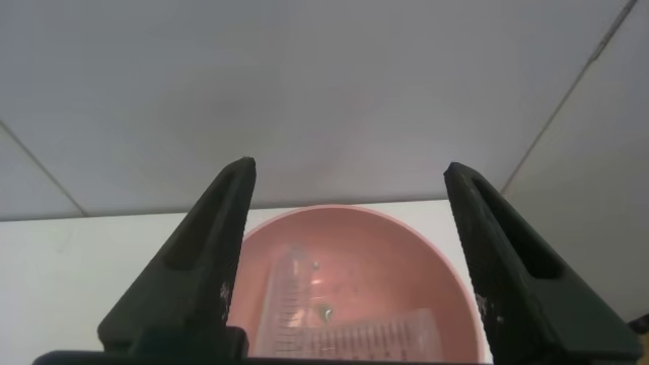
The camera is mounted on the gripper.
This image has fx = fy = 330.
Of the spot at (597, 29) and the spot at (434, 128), the spot at (434, 128) is lower.
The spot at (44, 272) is 0 mm above the work surface.
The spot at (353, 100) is 101 mm above the work surface.
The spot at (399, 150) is 49 mm above the work surface.
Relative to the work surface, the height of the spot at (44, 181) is 47 mm.
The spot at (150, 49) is 148 mm above the work surface.
